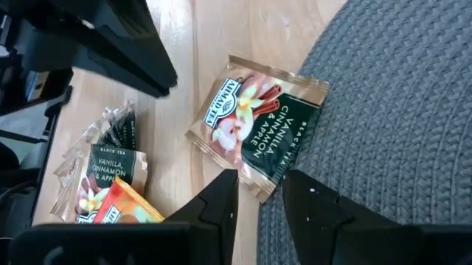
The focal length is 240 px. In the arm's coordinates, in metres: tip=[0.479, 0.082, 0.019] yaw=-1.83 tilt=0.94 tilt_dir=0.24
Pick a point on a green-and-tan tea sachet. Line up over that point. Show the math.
Green-and-tan tea sachet: pixel (258, 132)
Spot straight below the gripper: (276, 182)
Error right in the picture ≈ -0.008 m
Error up in the picture ≈ 0.029 m
Picture right, in the arm's axes = (cos(yaw), sin(yaw)) = (cos(-1.83), sin(-1.83)) = (-0.256, -0.967)
Picture up, in the arm's axes = (-sin(yaw), cos(yaw)) = (0.967, -0.256)
Move = error right × picture right + error up × picture up = -0.008 × (-0.256, -0.967) + 0.029 × (0.967, -0.256) = (0.030, 0.000) m
New position = tip + move = (0.479, 0.082) + (0.030, 0.000) = (0.509, 0.082) m
Distance to move = √(0.030² + 0.000²) = 0.030 m
Lined up already (within 0.02 m)? 0.030 ≥ 0.02, so no
